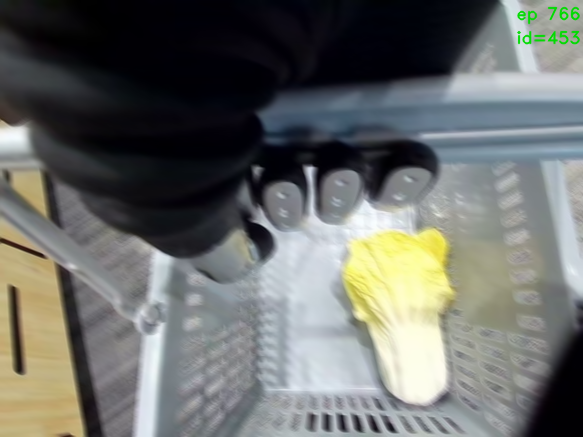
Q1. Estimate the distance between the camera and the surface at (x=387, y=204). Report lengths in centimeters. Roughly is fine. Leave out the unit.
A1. 10

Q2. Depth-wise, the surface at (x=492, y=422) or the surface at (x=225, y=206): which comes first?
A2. surface at (x=225, y=206)

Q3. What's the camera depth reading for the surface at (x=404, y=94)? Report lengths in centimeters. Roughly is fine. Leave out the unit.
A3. 7

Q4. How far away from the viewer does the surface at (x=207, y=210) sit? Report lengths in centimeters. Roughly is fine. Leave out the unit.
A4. 6

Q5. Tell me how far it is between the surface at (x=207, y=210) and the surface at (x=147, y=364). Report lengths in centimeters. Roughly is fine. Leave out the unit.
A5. 13

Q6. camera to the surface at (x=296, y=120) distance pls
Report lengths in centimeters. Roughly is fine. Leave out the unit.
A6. 7

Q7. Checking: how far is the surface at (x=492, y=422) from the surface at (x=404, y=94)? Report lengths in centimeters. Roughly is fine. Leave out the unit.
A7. 24

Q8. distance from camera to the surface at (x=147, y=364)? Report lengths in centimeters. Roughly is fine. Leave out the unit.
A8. 15

